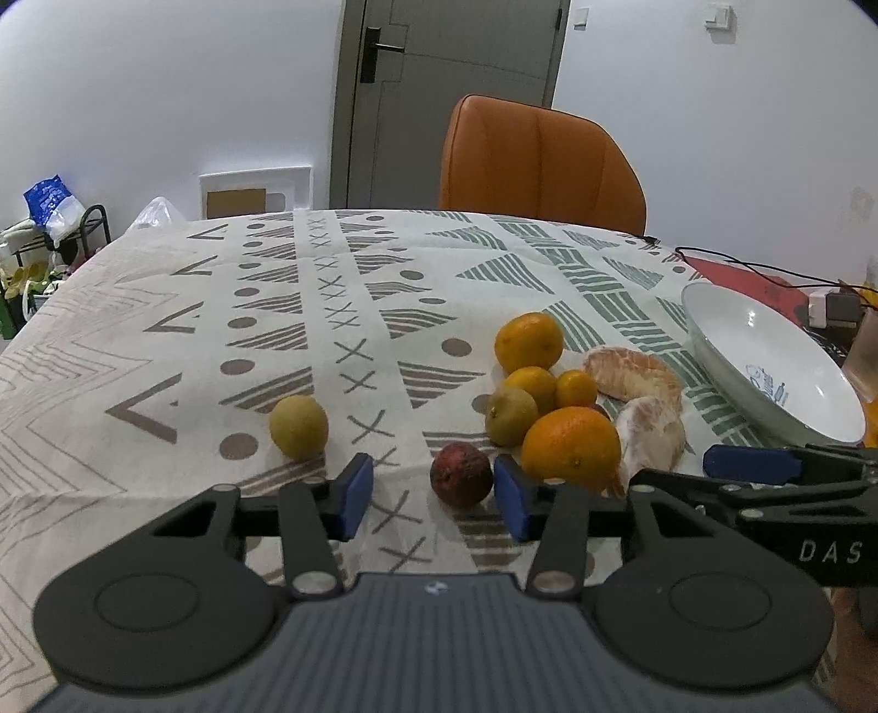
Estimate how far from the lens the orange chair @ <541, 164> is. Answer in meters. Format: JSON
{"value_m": 0.709}
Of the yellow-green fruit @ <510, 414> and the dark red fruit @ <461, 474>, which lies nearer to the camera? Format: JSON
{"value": "dark red fruit"}
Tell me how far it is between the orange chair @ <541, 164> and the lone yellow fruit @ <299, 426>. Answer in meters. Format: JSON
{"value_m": 0.739}
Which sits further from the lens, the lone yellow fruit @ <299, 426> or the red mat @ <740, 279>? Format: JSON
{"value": "red mat"}
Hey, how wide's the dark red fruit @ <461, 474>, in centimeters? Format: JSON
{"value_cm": 2.6}
